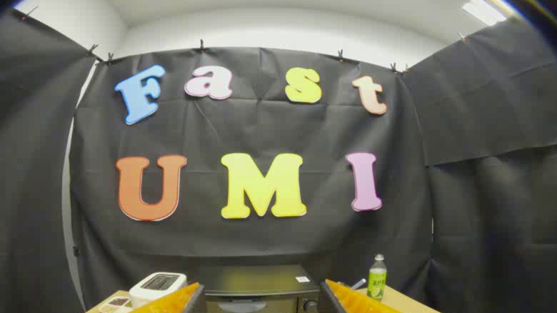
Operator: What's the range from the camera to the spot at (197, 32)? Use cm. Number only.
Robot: 130.7
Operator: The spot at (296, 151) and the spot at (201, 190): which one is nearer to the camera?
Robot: spot at (201, 190)
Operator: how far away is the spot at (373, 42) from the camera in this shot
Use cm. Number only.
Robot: 151.6
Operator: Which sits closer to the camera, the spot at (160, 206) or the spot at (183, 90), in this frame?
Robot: spot at (160, 206)
